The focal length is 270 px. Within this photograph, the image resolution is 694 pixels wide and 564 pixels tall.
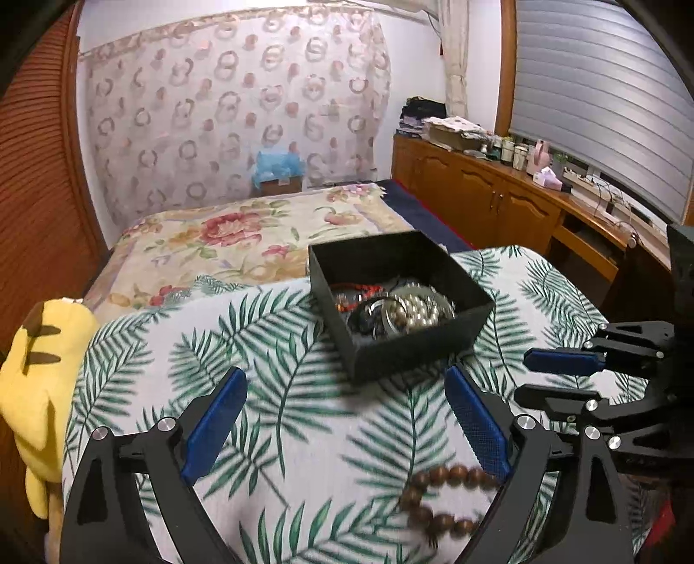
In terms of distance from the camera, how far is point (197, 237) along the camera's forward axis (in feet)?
3.12

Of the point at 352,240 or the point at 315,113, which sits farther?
the point at 315,113

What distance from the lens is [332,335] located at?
0.23m

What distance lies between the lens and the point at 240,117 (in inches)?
57.55

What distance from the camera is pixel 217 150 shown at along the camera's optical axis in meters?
1.53

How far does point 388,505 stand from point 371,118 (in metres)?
2.23

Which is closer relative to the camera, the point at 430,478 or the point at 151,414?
the point at 430,478

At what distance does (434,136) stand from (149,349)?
6.412 ft

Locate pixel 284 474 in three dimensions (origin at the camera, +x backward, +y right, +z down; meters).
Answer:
(-0.147, -0.042, 0.120)

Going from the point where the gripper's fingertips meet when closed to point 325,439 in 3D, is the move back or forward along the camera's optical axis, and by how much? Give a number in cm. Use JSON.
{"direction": "forward", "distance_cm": 3.9}

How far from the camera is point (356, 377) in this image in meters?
0.19

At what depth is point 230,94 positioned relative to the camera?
4.311 ft

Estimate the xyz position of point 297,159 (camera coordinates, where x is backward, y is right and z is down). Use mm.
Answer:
(-1771, -365, -1004)

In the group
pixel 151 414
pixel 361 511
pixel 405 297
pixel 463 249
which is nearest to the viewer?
pixel 361 511

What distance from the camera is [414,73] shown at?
1.58 meters

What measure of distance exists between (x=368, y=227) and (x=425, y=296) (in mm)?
812

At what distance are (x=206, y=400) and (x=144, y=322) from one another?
0.760 feet

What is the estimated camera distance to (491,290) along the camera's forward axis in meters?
0.30

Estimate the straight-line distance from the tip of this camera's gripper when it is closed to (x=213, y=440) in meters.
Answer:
0.07

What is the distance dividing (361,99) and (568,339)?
2087mm

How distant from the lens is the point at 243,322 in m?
0.25

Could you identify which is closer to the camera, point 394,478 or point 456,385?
point 456,385

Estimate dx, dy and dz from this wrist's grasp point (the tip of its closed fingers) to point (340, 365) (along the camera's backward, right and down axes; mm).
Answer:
(-88, -5, 23)

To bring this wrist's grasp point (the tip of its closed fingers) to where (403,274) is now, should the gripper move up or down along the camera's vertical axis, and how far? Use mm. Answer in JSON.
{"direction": "up", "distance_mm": 59}

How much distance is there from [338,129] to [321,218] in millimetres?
1153

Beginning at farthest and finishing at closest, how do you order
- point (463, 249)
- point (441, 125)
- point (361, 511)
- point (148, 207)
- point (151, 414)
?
point (148, 207) → point (441, 125) → point (463, 249) → point (151, 414) → point (361, 511)

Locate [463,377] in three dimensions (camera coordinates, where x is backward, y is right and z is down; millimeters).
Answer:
(-98, 47, 33)
